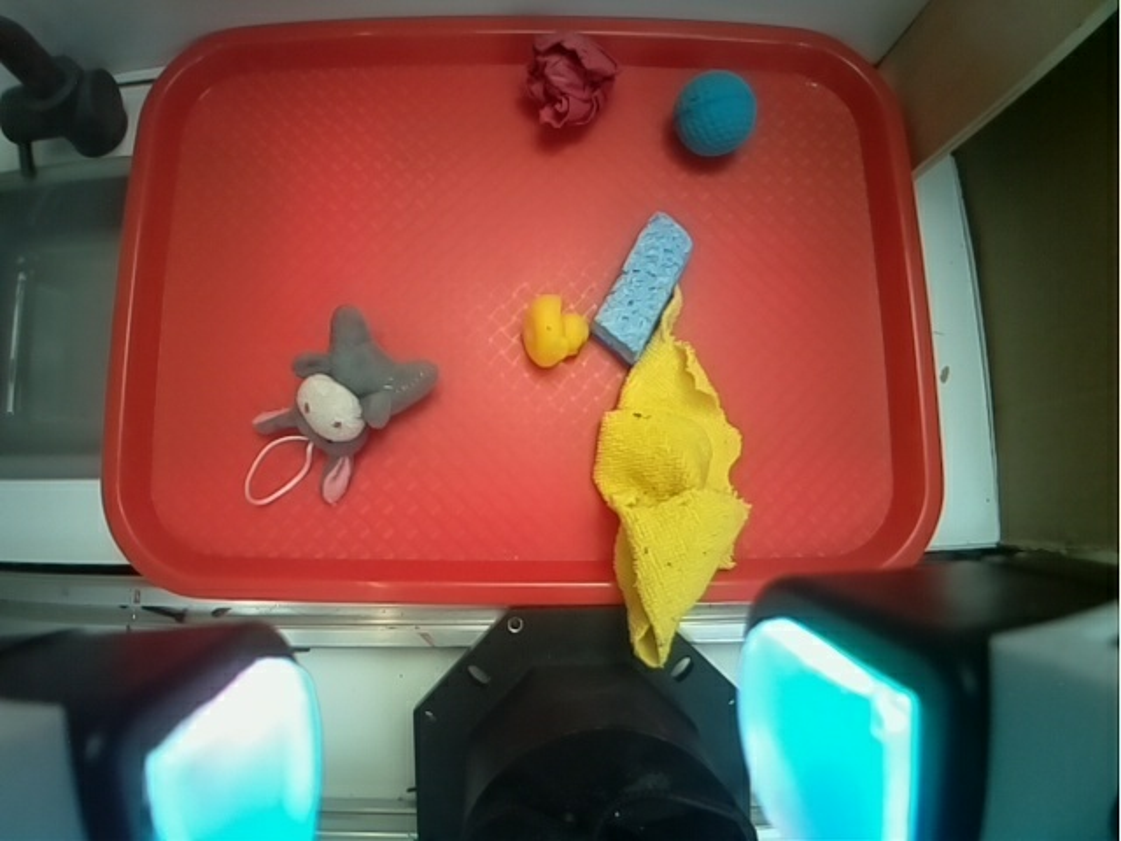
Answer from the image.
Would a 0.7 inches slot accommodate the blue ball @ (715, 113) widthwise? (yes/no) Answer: no
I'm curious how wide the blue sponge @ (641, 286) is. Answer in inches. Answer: I'd put it at 1 inch.
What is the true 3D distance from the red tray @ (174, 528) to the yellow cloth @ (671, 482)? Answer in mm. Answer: That's roughly 240 millimeters.
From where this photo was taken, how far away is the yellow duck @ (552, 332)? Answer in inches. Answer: The depth is 10 inches.
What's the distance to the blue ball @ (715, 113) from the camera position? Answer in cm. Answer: It's 27 centimeters away.
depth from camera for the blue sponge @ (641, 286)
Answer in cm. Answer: Somewhere near 27 centimeters.
